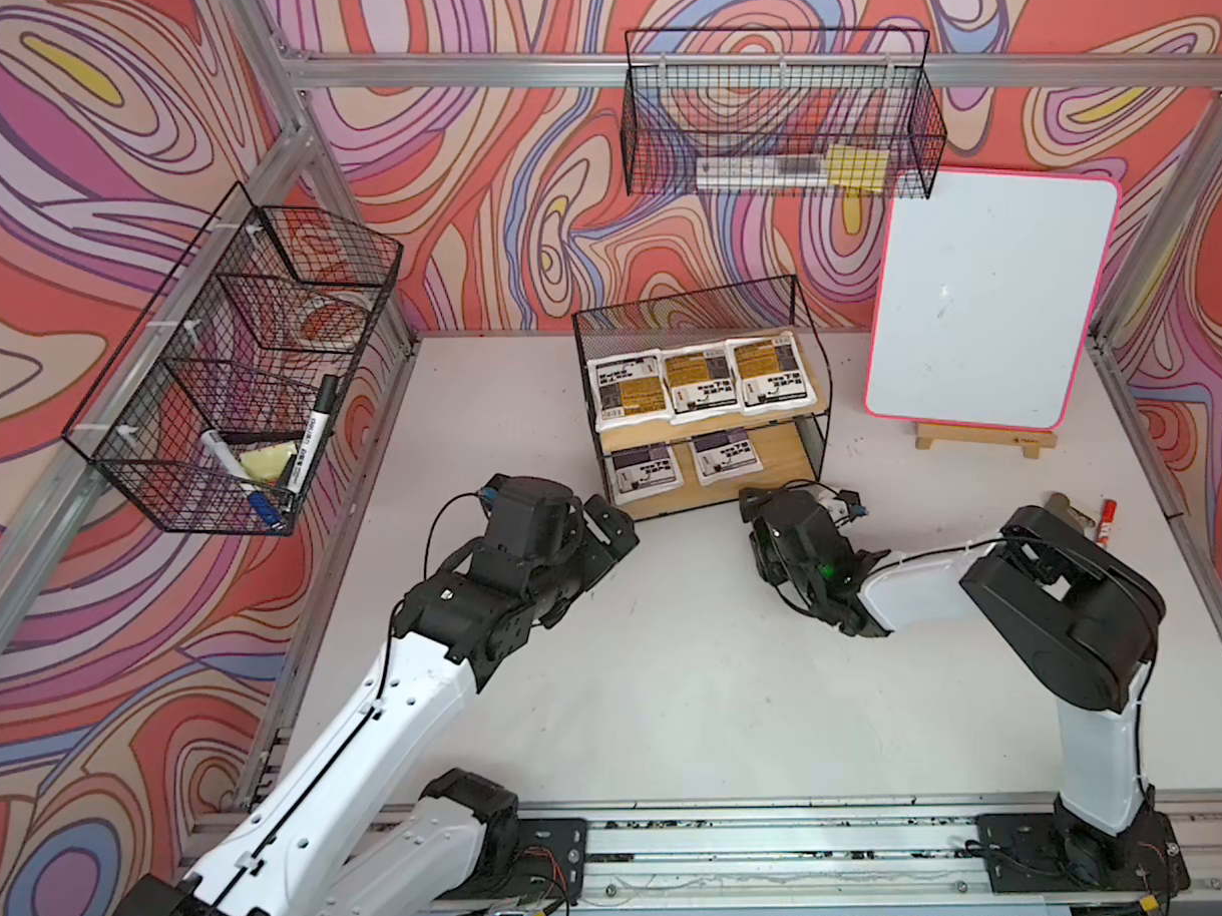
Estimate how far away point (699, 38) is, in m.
0.91
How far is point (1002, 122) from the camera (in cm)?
99.2
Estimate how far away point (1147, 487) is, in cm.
104.7
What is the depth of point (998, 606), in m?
0.53
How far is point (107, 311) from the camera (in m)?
0.67
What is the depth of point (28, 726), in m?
0.60
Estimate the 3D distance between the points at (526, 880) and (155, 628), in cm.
44.7
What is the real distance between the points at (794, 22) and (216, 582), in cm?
93.6
